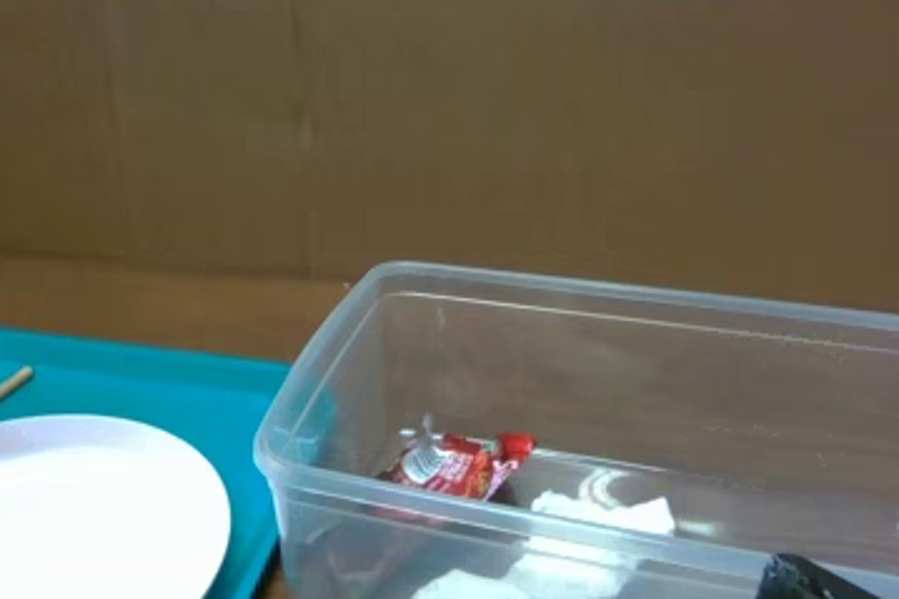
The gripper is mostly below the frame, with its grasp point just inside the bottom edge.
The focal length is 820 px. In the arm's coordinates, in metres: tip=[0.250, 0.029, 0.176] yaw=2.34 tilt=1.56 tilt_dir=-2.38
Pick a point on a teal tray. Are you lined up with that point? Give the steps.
Teal tray: pixel (191, 392)
Where the gripper would land if lowered vertically: below the picture
Offset right in the picture ≈ -0.100 m
Offset up in the picture ≈ 0.344 m
Picture right, in the arm's axes = (cos(yaw), sin(yaw)) = (cos(2.34), sin(2.34)) = (-0.696, 0.718)
Picture up, in the arm's axes = (-sin(yaw), cos(yaw)) = (-0.718, -0.696)
Move = offset right × picture right + offset up × picture up = -0.100 × (-0.696, 0.718) + 0.344 × (-0.718, -0.696) = (-0.177, -0.311) m
Goal = tip + move = (0.250, 0.029) + (-0.177, -0.311) = (0.073, -0.282) m
Distance to move = √((-0.177)² + (-0.311)²) = 0.358 m
Lined up (within 0.02 m)? 0.358 ≥ 0.02, so no
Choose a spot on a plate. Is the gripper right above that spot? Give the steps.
Plate: pixel (73, 502)
Where the gripper would land if lowered vertically: below the picture
Offset right in the picture ≈ -0.134 m
Offset up in the picture ≈ 0.233 m
Picture right, in the arm's axes = (cos(yaw), sin(yaw)) = (cos(2.34), sin(2.34)) = (-0.696, 0.718)
Picture up, in the arm's axes = (-sin(yaw), cos(yaw)) = (-0.718, -0.696)
Move = offset right × picture right + offset up × picture up = -0.134 × (-0.696, 0.718) + 0.233 × (-0.718, -0.696) = (-0.074, -0.258) m
Goal = tip + move = (0.250, 0.029) + (-0.074, -0.258) = (0.176, -0.229) m
Distance to move = √((-0.074)² + (-0.258)²) = 0.268 m
Lined up (within 0.02 m)? 0.268 ≥ 0.02, so no
